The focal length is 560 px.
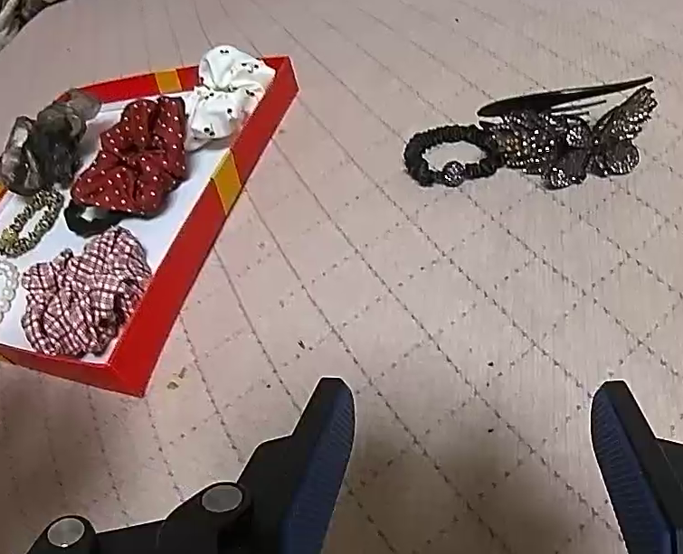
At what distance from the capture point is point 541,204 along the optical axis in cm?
28.0

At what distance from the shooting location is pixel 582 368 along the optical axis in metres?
0.21

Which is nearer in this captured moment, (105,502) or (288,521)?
(288,521)

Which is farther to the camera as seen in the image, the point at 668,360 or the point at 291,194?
the point at 291,194

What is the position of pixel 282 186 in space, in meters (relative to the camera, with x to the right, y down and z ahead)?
(-0.038, -0.056, 0.346)

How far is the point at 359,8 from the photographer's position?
0.49 m

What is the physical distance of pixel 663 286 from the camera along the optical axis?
22.5 cm

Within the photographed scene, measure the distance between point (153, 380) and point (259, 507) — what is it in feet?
0.68

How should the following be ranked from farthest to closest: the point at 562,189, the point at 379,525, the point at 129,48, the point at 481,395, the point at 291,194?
the point at 129,48 > the point at 291,194 > the point at 562,189 > the point at 481,395 > the point at 379,525

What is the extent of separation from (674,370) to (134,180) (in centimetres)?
31.5

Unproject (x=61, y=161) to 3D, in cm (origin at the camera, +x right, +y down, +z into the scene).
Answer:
(-22.7, -8.5, 39.7)

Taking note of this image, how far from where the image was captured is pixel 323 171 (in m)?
0.35

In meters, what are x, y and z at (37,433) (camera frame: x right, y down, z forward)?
(-0.175, 0.087, 0.271)

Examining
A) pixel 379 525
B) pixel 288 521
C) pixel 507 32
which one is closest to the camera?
pixel 288 521

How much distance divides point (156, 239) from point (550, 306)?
0.23m

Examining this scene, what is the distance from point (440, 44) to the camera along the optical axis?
0.41 metres

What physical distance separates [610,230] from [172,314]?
0.23m

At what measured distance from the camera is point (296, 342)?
0.872ft

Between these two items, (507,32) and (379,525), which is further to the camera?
(507,32)

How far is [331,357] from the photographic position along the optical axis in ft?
0.84

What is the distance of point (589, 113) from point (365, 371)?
0.18 meters

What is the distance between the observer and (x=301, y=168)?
353mm

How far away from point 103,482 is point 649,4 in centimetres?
51.6
